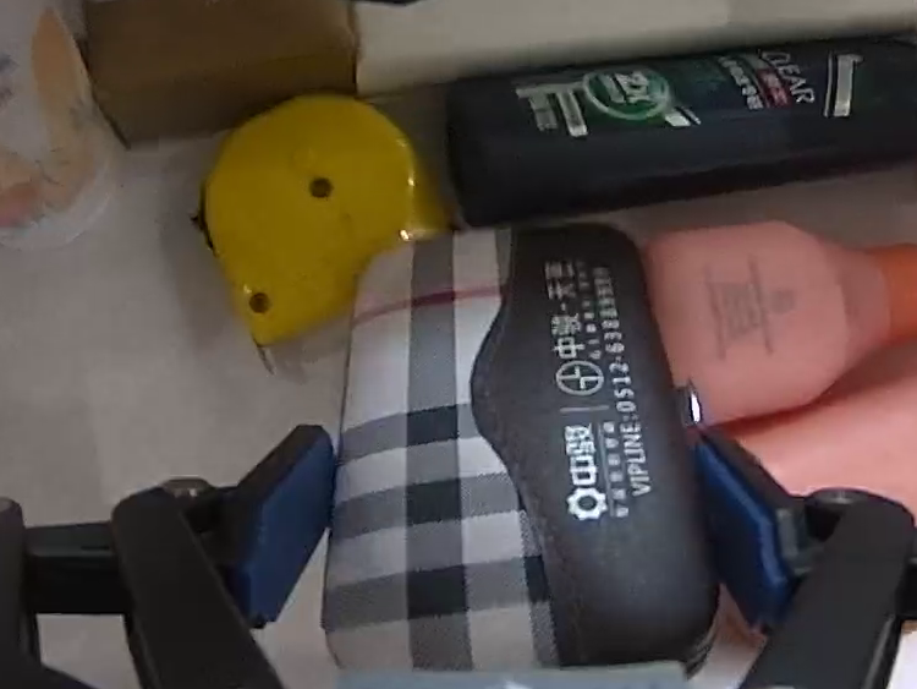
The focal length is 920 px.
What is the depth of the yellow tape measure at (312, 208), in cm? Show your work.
Real size ≈ 5.0 cm
Edges: (215, 260), (417, 153)
Size in the image = √((417 − 215)² + (260 − 153)²) = 229 px
Distance = focal length × real size ÷ size in the image = 920 × 5.0 ÷ 229 = 20.1 cm
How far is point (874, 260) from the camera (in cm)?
20.8
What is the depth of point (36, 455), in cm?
19.5
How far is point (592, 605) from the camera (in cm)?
10.9
